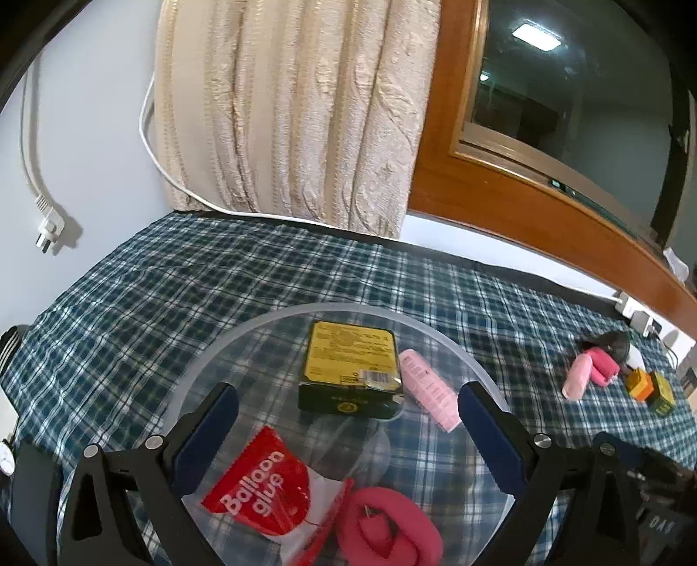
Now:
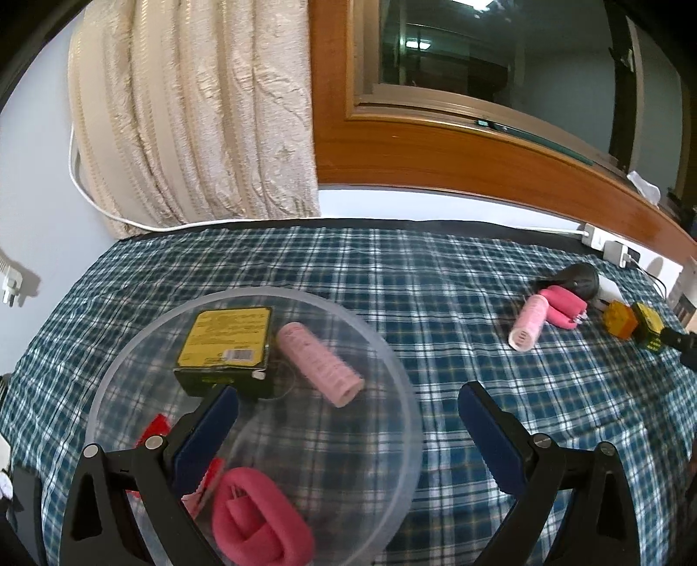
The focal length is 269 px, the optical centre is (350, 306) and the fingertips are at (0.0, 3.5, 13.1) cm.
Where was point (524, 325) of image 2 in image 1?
[576, 379]
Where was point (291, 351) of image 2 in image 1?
[409, 377]
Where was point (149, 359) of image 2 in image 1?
[233, 357]
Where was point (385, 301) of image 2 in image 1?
[471, 340]
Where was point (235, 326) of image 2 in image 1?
[362, 345]
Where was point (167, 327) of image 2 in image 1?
[261, 327]
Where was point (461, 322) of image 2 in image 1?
[529, 368]
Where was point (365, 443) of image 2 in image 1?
[465, 464]
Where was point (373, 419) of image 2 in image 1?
[471, 445]
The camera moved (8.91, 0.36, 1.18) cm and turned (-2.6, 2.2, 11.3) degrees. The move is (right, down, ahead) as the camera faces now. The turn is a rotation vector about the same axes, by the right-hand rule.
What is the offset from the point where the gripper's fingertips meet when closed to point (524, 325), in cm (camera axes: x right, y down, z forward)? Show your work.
In image 1: (576, 379)
Lens distortion: too large to triangulate
Estimated depth ~ 20.0 cm
Right of the camera ~ 15.2 cm
Down from the camera ~ 1.7 cm
From the fingertips = (right, down, depth) - fingertips = (15.2, 1.7, 20.0) - (0.0, 3.5, 13.1) = (15.2, -1.8, 6.9) cm
Would the fingertips close on that exact spot? no
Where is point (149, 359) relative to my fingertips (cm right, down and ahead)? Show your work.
In image 1: (233, 357)
Lens distortion: too large to triangulate
Estimated depth ~ 18.3 cm
Right of the camera ~ -17.7 cm
Down from the camera ~ 4.7 cm
From the fingertips = (right, down, depth) - fingertips = (-17.7, 4.7, 18.3) - (0.0, 3.5, 13.1) = (-17.7, 1.2, 5.2) cm
Would the fingertips close on that exact spot? no
